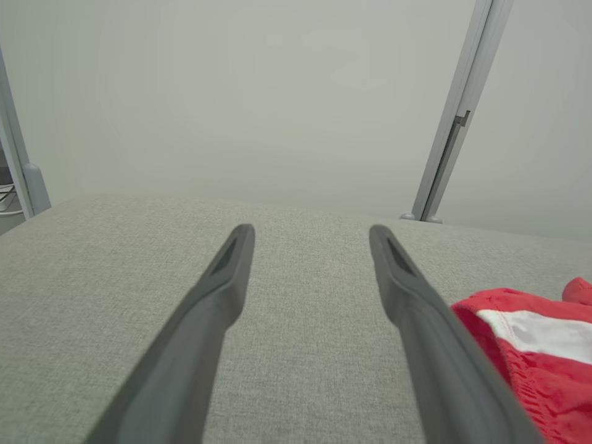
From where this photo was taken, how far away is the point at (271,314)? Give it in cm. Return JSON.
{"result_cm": 25.8}
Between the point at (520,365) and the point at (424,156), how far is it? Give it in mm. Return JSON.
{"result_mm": 595}
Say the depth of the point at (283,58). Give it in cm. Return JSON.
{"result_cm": 60.9}
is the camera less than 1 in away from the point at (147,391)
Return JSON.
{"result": false}
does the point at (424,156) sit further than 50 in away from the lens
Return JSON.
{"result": false}
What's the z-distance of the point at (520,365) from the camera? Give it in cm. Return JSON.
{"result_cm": 15.3}
